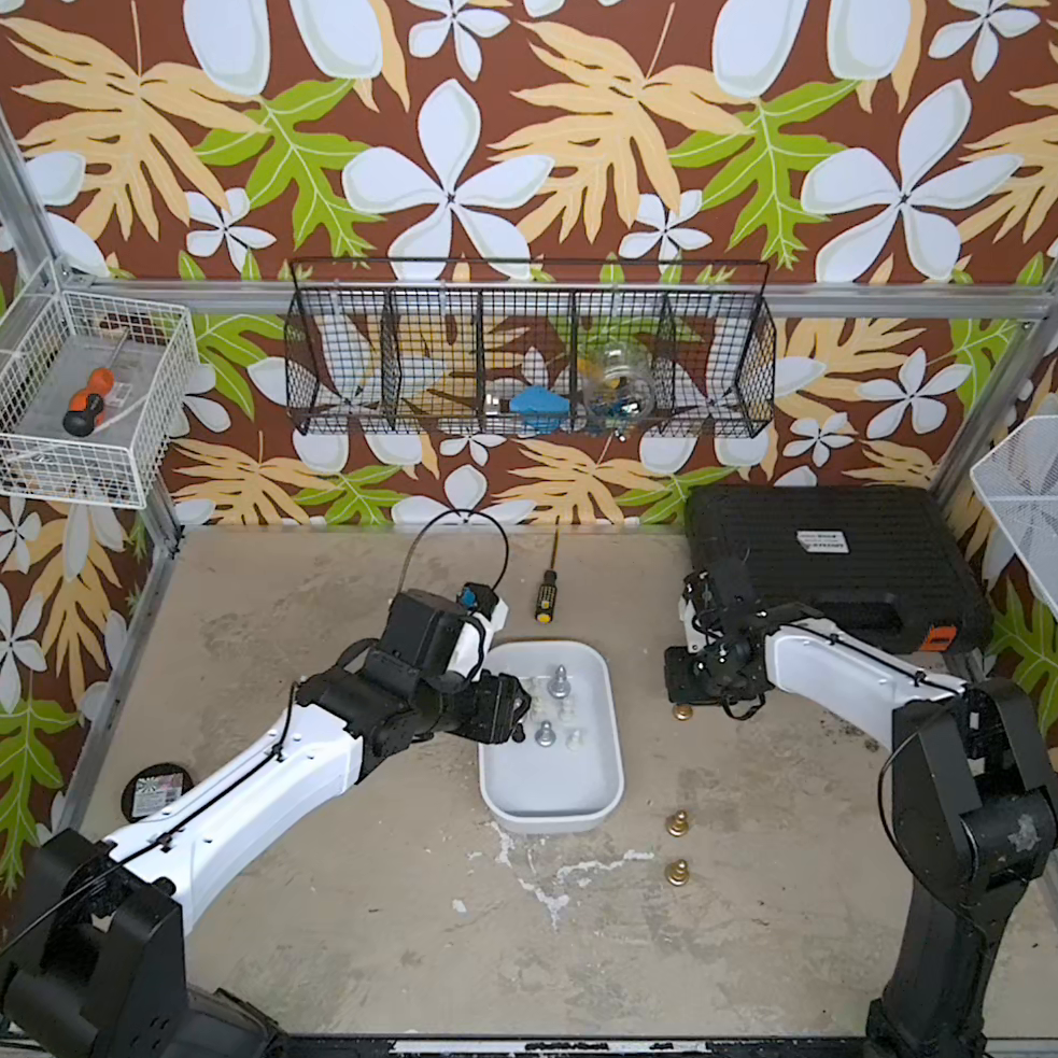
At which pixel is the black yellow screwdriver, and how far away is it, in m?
(546, 611), 1.112 m
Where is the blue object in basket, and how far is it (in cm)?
(540, 408), 97.5 cm
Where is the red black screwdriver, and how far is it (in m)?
(85, 406), 0.807 m
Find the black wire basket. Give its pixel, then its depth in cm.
(438, 348), 99.5 cm
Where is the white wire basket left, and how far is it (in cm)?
(74, 398), 81.7 cm
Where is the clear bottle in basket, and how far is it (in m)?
(619, 369), 0.932 m
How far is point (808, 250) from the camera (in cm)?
92.3
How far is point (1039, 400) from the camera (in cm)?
101.5
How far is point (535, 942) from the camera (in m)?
0.849
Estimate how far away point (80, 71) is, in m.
0.783
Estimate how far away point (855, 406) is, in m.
1.104
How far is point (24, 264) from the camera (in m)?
0.897
